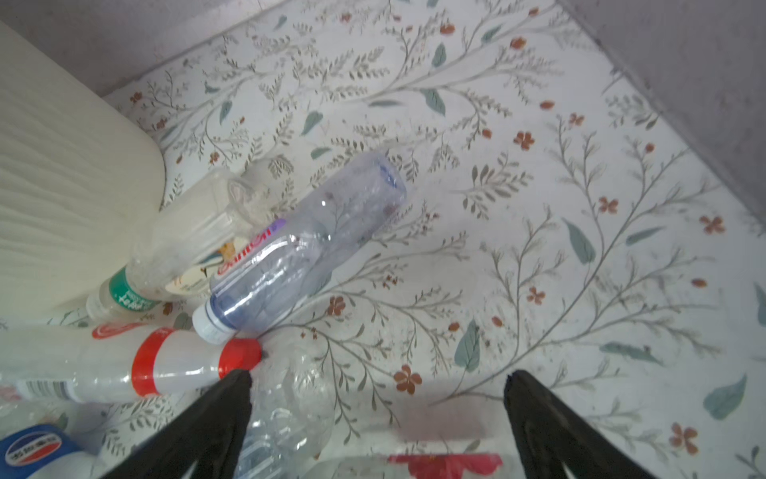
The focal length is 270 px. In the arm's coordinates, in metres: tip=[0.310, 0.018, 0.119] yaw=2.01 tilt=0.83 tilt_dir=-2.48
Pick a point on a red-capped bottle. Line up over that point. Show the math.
Red-capped bottle: pixel (166, 364)
Where the gripper would land: (414, 357)
Offset right in the image ≈ -0.174 m
Offset up in the image ≈ -0.002 m
Image right, in the arm's axes = (cos(yaw), sin(yaw)) = (cos(2.01), sin(2.01)) = (-0.425, 0.905)
Image up, in the arm's axes = (-sin(yaw), cos(yaw)) = (-0.905, -0.425)
Move = offset right * image right + offset up * image up = -0.174 * (-0.425, 0.905) + (-0.002) * (-0.905, -0.425) = (0.076, -0.157) m
Goal = tip + move = (0.310, 0.018) + (0.076, -0.157) = (0.386, -0.139) m
Distance to move = sqrt(0.076^2 + (-0.157)^2) = 0.174 m
Already lined up (within 0.02 m)? 0.174 >= 0.02, so no
